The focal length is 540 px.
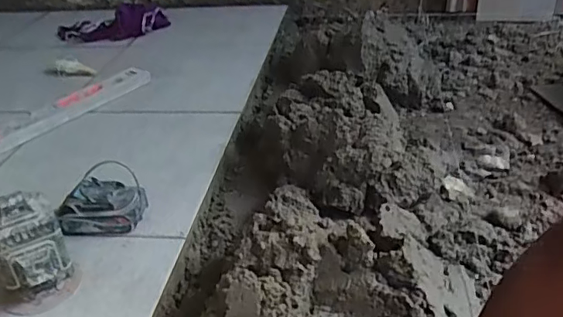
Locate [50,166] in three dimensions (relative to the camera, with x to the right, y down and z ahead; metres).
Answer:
(-0.425, 0.016, 1.018)

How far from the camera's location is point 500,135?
1.06 m

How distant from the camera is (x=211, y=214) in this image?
2.888ft

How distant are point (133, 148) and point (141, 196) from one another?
0.698 feet

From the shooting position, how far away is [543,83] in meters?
1.28

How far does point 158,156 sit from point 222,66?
0.40 metres

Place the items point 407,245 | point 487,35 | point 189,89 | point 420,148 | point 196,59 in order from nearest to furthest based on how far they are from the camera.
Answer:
point 407,245, point 420,148, point 189,89, point 196,59, point 487,35

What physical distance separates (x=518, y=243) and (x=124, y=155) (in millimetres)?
693

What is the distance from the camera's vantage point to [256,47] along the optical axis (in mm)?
1456

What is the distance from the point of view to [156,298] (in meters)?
0.69

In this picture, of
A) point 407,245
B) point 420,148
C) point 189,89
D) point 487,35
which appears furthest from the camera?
point 487,35

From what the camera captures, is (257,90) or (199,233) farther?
(257,90)

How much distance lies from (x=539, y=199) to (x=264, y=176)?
0.47 m

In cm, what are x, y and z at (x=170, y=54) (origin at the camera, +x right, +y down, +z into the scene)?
(-27.3, -25.6, 136.6)

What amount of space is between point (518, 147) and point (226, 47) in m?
0.76

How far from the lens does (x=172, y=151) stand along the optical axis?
1.02m

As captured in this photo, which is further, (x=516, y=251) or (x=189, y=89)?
(x=189, y=89)

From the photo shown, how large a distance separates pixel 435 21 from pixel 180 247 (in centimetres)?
115.3

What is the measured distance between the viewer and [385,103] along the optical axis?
39.64 inches

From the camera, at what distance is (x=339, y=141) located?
852mm

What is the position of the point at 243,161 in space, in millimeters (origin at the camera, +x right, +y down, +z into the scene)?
(-71, 6, 1020)

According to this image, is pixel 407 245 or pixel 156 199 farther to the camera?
pixel 156 199

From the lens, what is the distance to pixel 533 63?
1.39 metres
